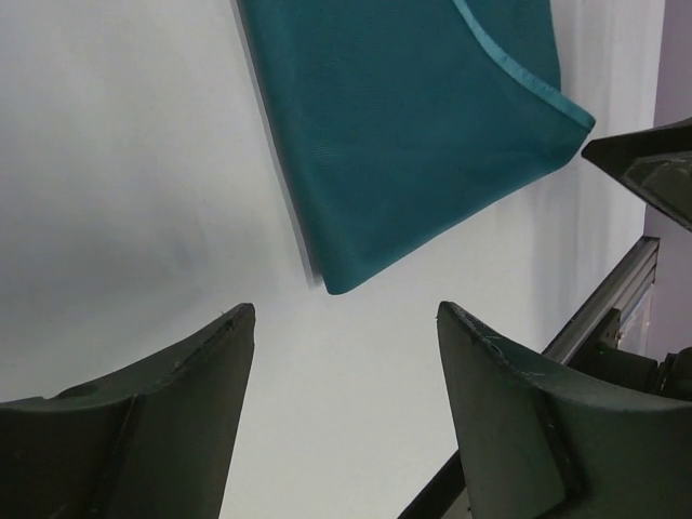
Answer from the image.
Question: Estimate depth: the surface at (212, 488). (Unit: centimetres) Just the number.
Answer: 10.4

Question: is the surface at (302, 202) closer than 30cm to the camera
Answer: Yes

Question: 60cm: is the surface at (394, 280) farther than that from the camera?
Answer: No

Question: Distance of the surface at (566, 157) from the lens? (Unit: centimetres) Just the number.
Answer: 28.6

Question: Need depth of the surface at (290, 316) from the camera. (Unit: centimetres) Just the number.
Answer: 18.7

